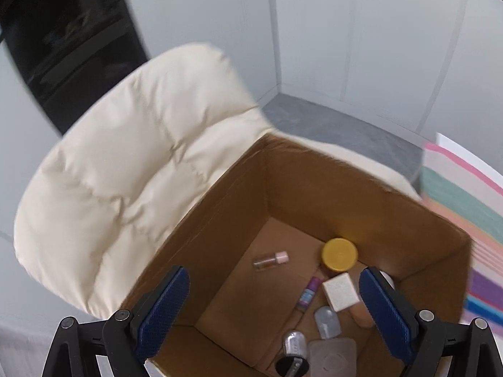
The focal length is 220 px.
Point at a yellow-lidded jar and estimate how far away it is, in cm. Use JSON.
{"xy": [339, 252], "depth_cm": 33.8}
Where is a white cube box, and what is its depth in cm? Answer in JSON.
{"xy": [341, 290], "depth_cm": 31.5}
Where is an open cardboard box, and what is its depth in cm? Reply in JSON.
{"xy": [346, 194], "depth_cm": 26.5}
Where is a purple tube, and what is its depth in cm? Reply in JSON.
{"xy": [309, 292], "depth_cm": 36.1}
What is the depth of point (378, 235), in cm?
29.1
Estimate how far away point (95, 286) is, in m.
0.24
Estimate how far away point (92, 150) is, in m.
0.24
